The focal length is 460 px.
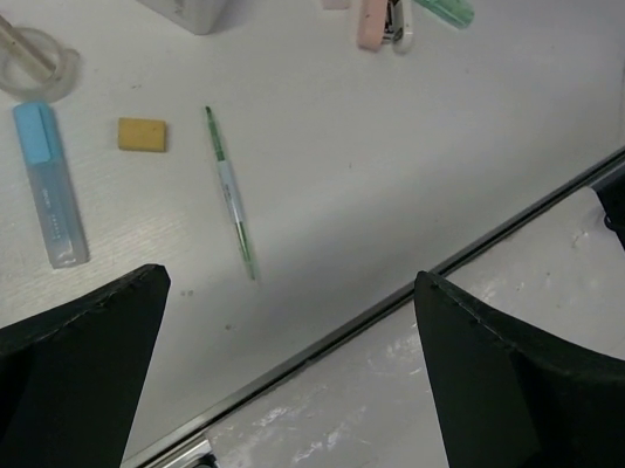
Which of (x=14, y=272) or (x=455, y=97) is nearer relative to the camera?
(x=14, y=272)

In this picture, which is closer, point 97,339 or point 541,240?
point 97,339

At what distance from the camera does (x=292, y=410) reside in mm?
352

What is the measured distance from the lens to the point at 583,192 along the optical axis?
43.1 cm

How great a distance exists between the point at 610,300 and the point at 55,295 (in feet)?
1.56

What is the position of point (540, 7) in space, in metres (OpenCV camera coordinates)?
(0.219, -0.218, 0.437)

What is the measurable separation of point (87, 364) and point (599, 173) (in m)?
0.48

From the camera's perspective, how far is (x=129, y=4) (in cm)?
34.3

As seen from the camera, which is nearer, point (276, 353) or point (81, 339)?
point (81, 339)

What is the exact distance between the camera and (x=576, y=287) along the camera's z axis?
42.3cm

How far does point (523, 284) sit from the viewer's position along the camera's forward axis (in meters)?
0.41

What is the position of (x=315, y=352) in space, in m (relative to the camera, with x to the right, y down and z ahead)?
(0.002, 0.094, 0.364)

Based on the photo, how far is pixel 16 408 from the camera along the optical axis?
0.07 m

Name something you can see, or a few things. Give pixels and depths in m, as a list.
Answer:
- tape roll (31, 59): 0.298 m
- blue highlighter (50, 184): 0.312 m
- tan eraser (143, 135): 0.330 m
- thin green pen (229, 190): 0.353 m

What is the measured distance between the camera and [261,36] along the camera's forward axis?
14.49 inches

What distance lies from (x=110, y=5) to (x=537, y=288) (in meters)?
0.42

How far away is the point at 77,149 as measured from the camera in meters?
0.33

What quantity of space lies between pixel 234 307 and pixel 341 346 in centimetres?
9.0
